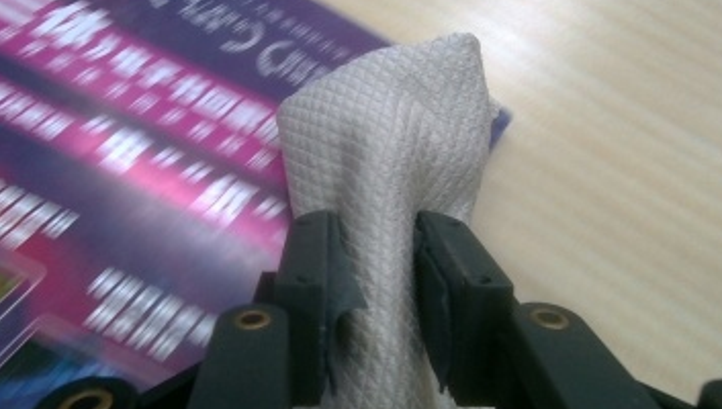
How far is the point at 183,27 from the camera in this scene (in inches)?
5.53

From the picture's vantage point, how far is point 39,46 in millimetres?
128

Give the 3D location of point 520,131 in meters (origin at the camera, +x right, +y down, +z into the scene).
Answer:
(0.053, -0.024, 0.153)

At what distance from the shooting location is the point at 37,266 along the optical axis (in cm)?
10.1

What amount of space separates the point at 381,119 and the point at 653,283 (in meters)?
0.10

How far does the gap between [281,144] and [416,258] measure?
1.89 inches

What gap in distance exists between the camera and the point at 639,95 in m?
0.17

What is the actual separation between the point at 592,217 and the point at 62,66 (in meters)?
0.17

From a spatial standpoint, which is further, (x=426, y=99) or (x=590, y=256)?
(x=590, y=256)

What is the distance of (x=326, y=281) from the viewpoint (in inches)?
2.78

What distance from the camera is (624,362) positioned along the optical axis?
12.3cm

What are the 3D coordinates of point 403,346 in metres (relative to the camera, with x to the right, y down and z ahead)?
(0.008, 0.026, 0.081)

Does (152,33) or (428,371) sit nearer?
(428,371)

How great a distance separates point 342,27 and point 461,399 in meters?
0.12

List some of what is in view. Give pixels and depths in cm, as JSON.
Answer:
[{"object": "quilted beige cloth", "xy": [391, 148], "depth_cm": 9.5}]

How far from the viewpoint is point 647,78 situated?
0.17m

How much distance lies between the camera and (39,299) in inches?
3.85

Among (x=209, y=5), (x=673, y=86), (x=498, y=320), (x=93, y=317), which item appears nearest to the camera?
(x=498, y=320)
